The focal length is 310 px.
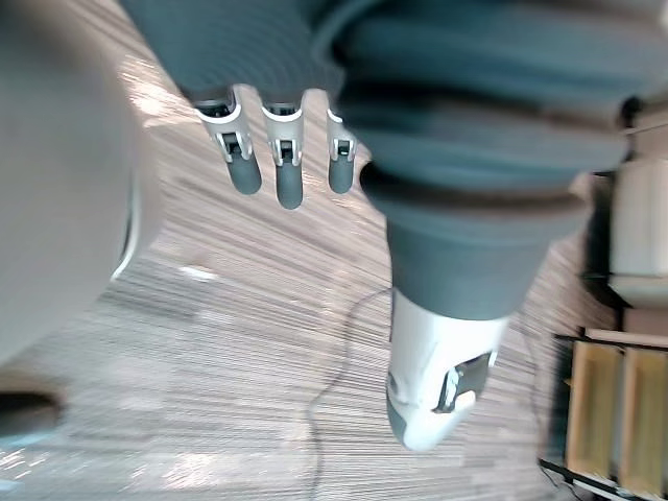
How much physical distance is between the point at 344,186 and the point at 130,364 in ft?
1.677

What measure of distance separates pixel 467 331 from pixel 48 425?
609 millimetres

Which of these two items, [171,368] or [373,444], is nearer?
[171,368]

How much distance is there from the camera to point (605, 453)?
129.9 cm

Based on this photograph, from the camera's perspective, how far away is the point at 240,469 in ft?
1.959

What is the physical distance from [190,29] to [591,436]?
1.857m

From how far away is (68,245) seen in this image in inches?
7.40

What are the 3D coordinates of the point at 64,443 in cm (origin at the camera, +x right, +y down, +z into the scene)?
(-39.6, 26.3, 44.7)

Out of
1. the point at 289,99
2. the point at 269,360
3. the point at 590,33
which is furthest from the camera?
the point at 269,360

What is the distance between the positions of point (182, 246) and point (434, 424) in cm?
55.8

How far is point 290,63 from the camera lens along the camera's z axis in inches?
2.59

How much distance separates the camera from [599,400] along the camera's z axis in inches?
53.38

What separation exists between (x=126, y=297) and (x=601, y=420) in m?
1.779

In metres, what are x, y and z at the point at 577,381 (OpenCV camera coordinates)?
(1.031, 0.535, 1.383)

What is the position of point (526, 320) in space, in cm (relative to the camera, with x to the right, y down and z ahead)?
(73.4, 24.6, 125.9)

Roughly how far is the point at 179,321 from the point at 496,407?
107.8cm

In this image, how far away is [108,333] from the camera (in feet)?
1.585

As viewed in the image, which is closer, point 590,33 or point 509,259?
point 590,33

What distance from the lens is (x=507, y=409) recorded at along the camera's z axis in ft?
3.780

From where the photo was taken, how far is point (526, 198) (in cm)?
5.8

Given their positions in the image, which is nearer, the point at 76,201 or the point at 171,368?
the point at 76,201

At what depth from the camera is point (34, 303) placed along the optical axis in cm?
17.8

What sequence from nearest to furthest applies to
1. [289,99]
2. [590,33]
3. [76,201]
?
1. [590,33]
2. [289,99]
3. [76,201]
